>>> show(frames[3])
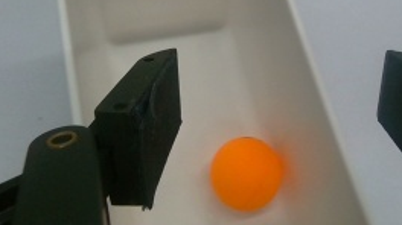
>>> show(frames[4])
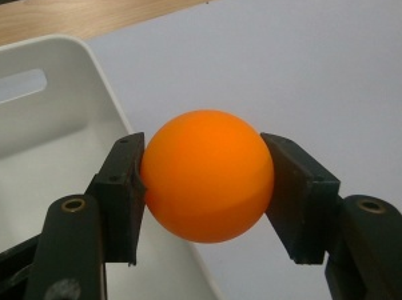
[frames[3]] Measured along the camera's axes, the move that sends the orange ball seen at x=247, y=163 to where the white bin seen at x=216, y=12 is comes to 2 centimetres left, 10 centimetres up and 3 centimetres forward.
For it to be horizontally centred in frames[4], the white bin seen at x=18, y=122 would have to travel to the right.
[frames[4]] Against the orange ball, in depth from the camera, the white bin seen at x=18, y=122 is farther.
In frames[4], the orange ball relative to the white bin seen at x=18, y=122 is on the right.
